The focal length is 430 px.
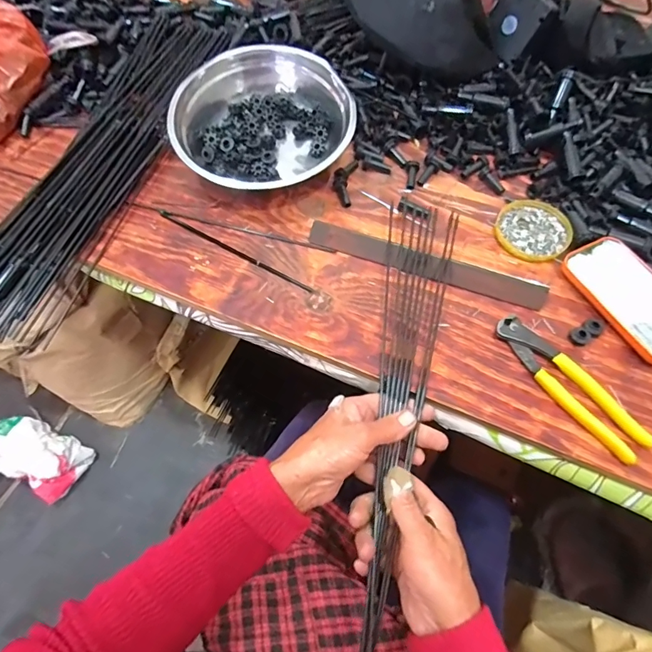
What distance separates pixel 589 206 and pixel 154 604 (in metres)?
0.604

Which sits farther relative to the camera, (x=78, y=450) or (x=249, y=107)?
(x=78, y=450)

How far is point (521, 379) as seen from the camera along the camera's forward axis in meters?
0.422

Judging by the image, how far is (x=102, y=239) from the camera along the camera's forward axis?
1.686ft

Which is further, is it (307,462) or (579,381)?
(579,381)

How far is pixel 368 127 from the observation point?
0.593m

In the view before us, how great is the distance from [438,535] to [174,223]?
44.4 centimetres

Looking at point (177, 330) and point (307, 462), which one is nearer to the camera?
point (307, 462)

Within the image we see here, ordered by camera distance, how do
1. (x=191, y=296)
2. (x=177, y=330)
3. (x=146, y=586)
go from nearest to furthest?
(x=146, y=586), (x=191, y=296), (x=177, y=330)

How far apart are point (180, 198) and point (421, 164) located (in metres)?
0.317

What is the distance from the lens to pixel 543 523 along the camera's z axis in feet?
3.380

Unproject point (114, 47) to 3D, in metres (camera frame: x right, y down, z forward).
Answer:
(-0.322, -0.424, 0.650)

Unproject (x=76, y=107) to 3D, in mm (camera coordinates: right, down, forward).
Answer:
(-361, -316, 617)

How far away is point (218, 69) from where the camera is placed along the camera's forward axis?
526 mm

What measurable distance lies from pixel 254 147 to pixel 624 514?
3.693 feet

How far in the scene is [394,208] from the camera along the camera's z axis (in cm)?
51.3

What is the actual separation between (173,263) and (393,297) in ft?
0.840

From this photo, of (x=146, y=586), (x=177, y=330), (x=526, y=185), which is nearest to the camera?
(x=146, y=586)

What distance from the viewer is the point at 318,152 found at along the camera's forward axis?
0.562 metres

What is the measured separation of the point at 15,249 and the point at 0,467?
83.5cm

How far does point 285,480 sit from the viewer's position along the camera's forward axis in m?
0.343

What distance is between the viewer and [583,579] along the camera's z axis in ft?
3.348

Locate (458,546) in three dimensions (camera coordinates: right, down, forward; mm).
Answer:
(103, 170, 330)
